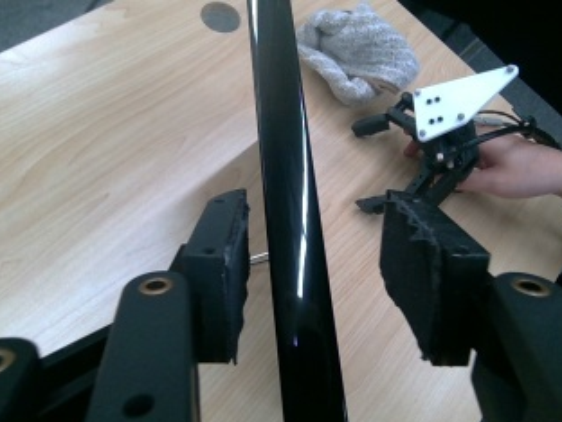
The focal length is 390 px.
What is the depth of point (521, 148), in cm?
36.8
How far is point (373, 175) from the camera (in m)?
0.453
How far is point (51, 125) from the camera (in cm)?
37.9
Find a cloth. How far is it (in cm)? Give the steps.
Pixel: (355, 49)
Opposite edges: (328, 80), (386, 24)
Apparent size = sqrt((386 - 328)^2 + (80 - 24)^2) = 81 px
Physical size ≈ 8.6 cm
Depth = focal length * physical size / apparent size = 390 * 8.6 / 81 = 41.4 cm
